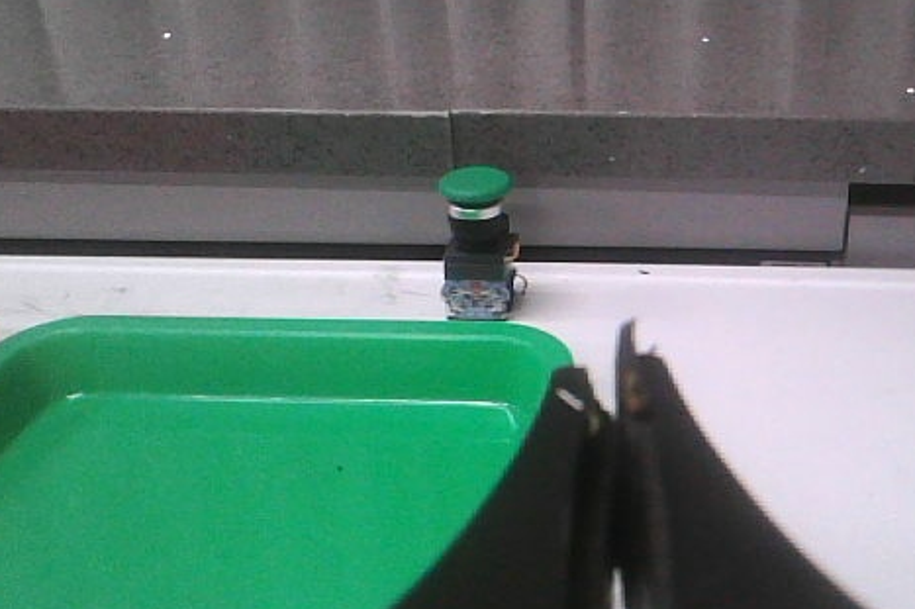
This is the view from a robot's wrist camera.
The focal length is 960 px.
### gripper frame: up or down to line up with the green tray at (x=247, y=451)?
down

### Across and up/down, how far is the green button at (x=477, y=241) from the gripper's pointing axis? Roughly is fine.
left by 0.07 meters, then down by 0.14 meters

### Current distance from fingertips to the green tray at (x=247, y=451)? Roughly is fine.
0.34 meters

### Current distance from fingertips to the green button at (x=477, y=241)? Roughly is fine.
0.38 meters

